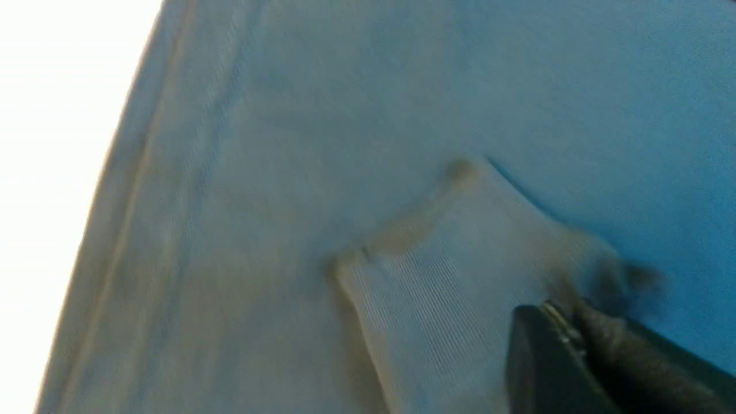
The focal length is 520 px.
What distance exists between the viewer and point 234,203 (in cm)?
18.9

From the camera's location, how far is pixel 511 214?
221 millimetres

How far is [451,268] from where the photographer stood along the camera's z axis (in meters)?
0.215

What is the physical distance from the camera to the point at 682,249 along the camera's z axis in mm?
249

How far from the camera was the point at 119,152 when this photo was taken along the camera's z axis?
0.577 ft

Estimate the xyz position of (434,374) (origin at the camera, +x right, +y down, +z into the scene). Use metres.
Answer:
(0.026, 0.066, 0.212)

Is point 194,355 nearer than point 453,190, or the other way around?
point 194,355

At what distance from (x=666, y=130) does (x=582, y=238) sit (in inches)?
2.60

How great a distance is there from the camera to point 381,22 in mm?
200

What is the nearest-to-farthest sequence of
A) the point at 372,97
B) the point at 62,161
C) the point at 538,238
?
the point at 62,161 → the point at 372,97 → the point at 538,238

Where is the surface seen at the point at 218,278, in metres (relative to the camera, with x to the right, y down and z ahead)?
(-0.055, 0.024, 0.189)

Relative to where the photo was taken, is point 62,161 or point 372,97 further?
point 372,97

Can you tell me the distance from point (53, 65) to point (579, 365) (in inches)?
6.92

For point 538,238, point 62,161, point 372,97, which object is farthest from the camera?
point 538,238

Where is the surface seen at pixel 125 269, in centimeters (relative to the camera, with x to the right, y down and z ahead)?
(-8.4, 1.9, 17.9)

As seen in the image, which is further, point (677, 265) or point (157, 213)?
point (677, 265)

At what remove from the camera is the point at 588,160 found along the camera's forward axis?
0.757 ft

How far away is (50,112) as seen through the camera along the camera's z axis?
0.556ft

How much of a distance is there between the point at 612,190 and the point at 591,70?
5.4 centimetres

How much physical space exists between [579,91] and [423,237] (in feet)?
0.312

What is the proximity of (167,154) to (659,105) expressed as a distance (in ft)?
0.701

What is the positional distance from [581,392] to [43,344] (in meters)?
0.169

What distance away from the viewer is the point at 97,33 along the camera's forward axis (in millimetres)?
172
